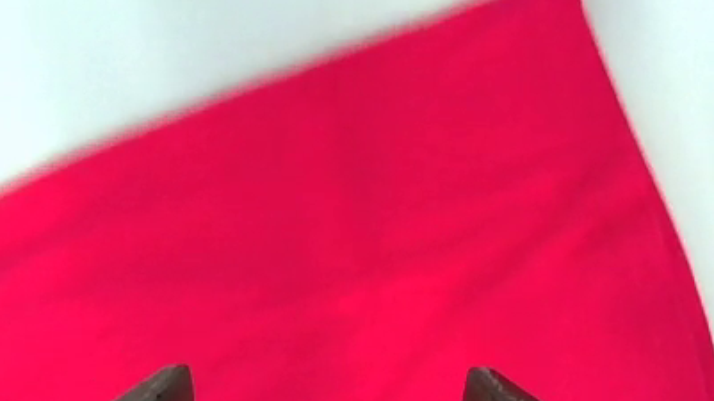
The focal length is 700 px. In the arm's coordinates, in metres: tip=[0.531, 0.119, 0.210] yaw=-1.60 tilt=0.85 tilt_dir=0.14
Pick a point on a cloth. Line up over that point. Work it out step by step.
Cloth: pixel (424, 205)
Spot straight below the gripper: (407, 313)
Gap right in the picture ≈ 0.009 m
Gap up in the picture ≈ 0.051 m
Picture right, in the arm's axes = (cos(yaw), sin(yaw)) = (cos(-1.60), sin(-1.60)) = (-0.029, -1.000)
Picture up, in the arm's axes = (-sin(yaw), cos(yaw)) = (1.000, -0.029)
Move = gap right · picture right + gap up · picture up = 0.009 · (-0.029, -1.000) + 0.051 · (1.000, -0.029) = (0.051, -0.010) m
Target = tip + move = (0.531, 0.119) + (0.051, -0.010) = (0.582, 0.109) m
Distance to move = √(0.051² + (-0.010)²) = 0.052 m
Already lined up (within 0.02 m)? 0.052 ≥ 0.02, so no
